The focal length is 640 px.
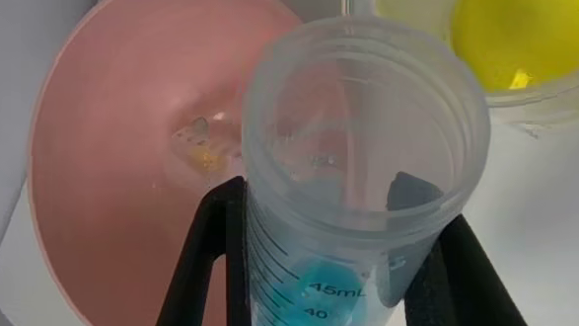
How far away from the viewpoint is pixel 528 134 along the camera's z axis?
0.261 metres

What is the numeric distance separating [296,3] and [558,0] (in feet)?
0.374

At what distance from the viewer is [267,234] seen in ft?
0.333

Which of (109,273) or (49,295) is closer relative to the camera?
(109,273)

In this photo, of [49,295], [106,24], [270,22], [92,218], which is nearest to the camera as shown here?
[270,22]

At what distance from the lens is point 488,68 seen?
26.0 centimetres

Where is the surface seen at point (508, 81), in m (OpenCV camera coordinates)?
(0.086, -0.032, 0.258)

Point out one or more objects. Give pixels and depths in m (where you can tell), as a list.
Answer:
- beaker (556, 4)
- graduated tube (323, 297): 0.106 m

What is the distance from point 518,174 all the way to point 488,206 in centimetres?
1.8

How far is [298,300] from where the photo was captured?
0.109 metres

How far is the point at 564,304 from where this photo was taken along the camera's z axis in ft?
0.829

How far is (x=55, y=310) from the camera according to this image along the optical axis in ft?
1.228

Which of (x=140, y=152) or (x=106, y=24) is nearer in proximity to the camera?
(x=106, y=24)

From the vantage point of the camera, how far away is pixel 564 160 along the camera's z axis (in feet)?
0.835

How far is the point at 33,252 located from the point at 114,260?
0.125 meters

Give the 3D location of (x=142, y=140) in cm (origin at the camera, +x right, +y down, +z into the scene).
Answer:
(-7.1, -1.0, 30.5)

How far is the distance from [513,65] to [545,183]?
1.90 inches

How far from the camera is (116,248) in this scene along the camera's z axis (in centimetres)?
28.8
